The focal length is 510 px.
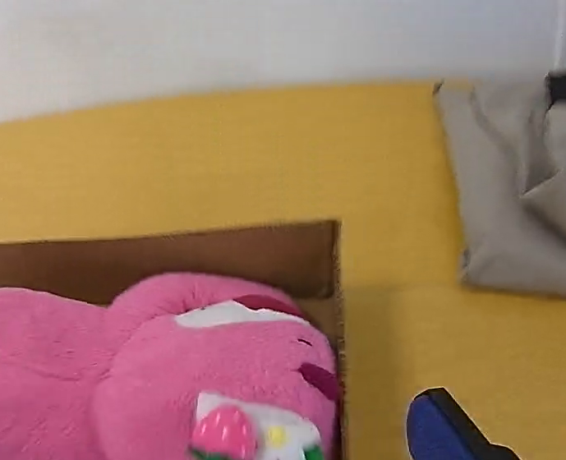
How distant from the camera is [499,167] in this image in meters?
0.49

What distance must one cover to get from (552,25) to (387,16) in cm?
25.4

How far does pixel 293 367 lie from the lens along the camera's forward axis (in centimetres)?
25.7

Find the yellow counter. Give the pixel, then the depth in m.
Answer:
(492, 333), 0.386 m

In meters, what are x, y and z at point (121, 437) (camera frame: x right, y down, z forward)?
(-0.082, 0.110, 0.240)

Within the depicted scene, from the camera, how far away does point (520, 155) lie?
492mm

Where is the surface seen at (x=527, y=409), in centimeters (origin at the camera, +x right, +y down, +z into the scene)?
(18.9, 13.0, 33.2)

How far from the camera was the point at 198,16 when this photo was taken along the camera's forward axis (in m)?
0.63

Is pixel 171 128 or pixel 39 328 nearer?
pixel 39 328

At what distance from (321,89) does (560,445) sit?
56.9 centimetres

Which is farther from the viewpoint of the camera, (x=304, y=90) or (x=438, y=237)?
(x=304, y=90)

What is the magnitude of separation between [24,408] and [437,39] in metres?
0.66

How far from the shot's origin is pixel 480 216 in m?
0.45

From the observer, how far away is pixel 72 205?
574mm

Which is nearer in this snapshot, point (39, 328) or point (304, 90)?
point (39, 328)

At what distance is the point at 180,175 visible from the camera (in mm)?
594

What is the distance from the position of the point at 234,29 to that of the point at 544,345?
535 mm

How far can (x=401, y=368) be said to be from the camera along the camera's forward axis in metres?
0.37
